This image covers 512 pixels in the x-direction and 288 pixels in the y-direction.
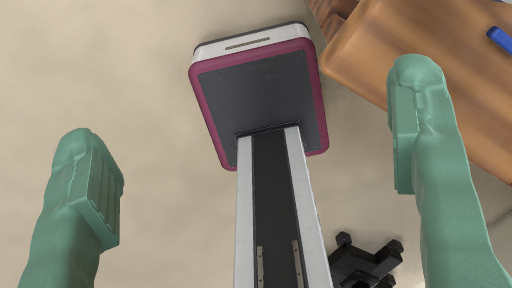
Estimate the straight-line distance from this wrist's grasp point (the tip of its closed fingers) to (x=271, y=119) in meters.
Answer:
1.06

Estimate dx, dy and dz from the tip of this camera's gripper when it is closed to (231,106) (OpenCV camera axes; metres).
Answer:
(-0.073, -0.111, 1.022)

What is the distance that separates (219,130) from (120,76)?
17.80 inches

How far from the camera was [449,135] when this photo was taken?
0.298 ft

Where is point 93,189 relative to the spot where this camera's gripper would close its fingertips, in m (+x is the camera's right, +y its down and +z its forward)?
(-0.044, 0.020, -0.026)

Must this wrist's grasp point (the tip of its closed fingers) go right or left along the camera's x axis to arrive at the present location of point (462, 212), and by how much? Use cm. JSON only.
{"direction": "right", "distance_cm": 4.4}

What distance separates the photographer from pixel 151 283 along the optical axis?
6.795 ft

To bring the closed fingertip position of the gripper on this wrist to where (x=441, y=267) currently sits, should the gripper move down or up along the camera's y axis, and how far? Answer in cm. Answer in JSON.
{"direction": "down", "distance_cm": 2.8}

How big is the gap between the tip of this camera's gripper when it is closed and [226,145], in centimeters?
111.1

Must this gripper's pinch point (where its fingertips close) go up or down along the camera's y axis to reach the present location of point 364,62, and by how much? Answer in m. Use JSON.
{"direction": "up", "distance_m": 0.108}

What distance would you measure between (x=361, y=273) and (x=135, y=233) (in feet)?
3.75

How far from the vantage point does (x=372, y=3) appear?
0.48 metres

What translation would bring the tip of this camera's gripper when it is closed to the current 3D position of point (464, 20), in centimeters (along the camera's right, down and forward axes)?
(28.1, -15.7, 35.3)

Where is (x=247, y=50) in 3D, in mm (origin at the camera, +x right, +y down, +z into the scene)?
(-25, -271, 1069)

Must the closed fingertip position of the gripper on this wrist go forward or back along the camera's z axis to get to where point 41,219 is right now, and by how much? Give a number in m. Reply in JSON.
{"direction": "back", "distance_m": 0.033}

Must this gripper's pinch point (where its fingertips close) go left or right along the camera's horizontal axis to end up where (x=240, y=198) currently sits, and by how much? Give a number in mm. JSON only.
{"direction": "left", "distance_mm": 36}

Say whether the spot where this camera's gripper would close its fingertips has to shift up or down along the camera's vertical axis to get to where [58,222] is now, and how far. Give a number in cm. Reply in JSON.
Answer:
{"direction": "down", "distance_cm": 2.8}

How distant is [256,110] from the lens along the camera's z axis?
3.830 feet

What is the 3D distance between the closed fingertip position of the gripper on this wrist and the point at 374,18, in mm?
416

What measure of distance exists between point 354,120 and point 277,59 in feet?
1.80
